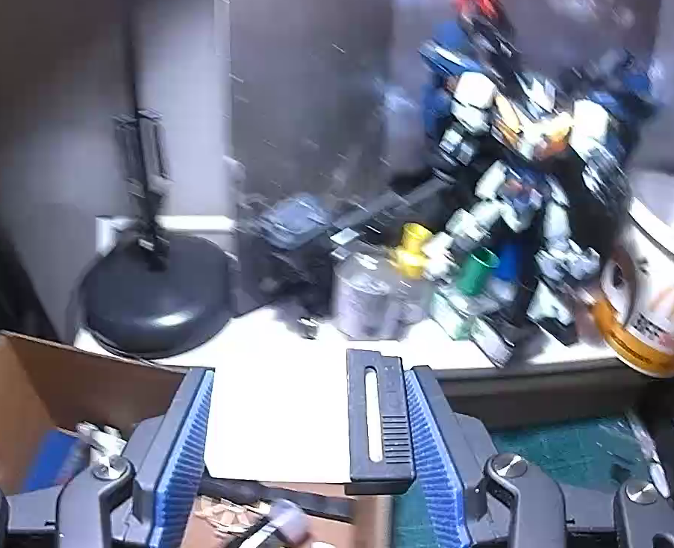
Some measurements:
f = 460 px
[request] Which is farther from the spot the photo was taken from, the spot at (321, 373) or the spot at (8, 290)? Answer in a sentence.
[reply] The spot at (8, 290) is the more distant one.
[request] I'd like the distance from the camera to the spot at (211, 130). Tell me briefly.
[reply] Looks like 16 in.
[request] Tell me how far into the scene the spot at (261, 405) sits, measured from the camera. Tell me briefly.
[reply] 4 in from the camera.
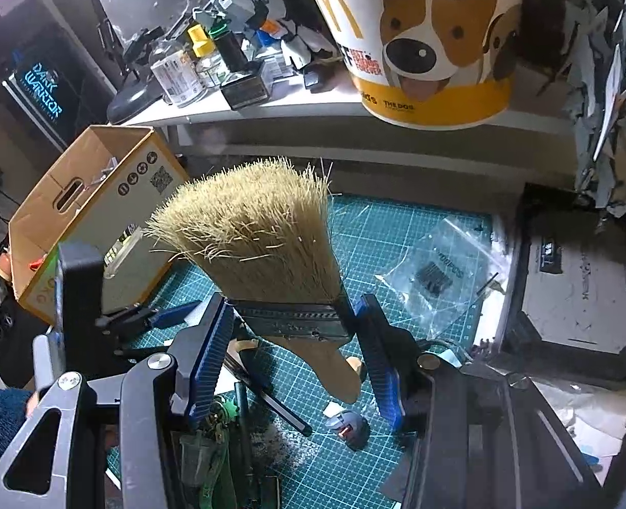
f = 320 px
[request] Which is farther from the spot the photo was taken from, the spot at (66, 97) or the spot at (178, 51)? Answer in a sentence.
[reply] The spot at (66, 97) is the more distant one.
[request] I'd like the distance from the camera to the spot at (196, 384). Tell me briefly.
[reply] Looks like 3 in.
[request] Tell me how far into the scene the spot at (384, 341) sits, measured from the camera. Tell me briefly.
[reply] 4 in from the camera.
